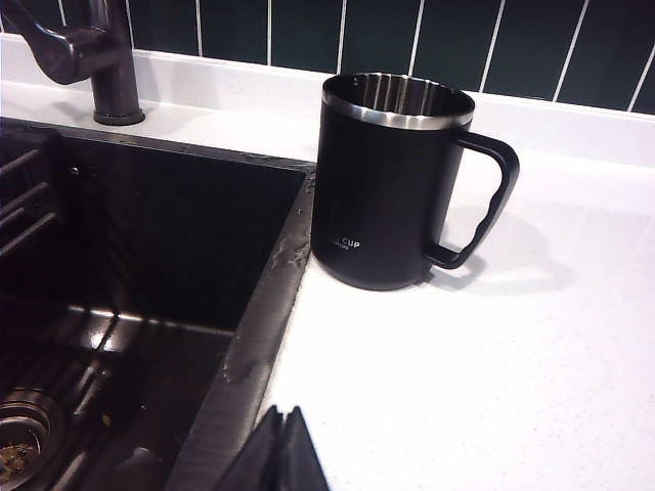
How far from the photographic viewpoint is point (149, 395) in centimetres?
44.4

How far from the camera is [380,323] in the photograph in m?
0.262

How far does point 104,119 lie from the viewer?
46.9 cm

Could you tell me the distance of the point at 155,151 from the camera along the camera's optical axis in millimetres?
423

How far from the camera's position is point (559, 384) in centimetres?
23.6

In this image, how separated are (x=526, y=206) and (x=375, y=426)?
273 mm

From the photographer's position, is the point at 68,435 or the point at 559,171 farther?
the point at 559,171

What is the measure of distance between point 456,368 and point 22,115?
19.14 inches

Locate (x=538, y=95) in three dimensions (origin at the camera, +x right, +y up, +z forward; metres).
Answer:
(0.218, 0.157, 0.496)

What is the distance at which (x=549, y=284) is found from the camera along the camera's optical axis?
0.308 meters

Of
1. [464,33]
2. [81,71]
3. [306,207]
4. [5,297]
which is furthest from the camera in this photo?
[5,297]

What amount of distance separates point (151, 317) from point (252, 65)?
0.984ft

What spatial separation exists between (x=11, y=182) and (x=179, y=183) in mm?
139

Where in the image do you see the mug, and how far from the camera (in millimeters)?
(395, 179), 243 millimeters

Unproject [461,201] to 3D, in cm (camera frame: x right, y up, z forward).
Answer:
(11.1, 3.7, 40.4)

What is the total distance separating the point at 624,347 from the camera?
263 mm

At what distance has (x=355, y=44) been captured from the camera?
492 millimetres

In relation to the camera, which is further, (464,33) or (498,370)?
(464,33)
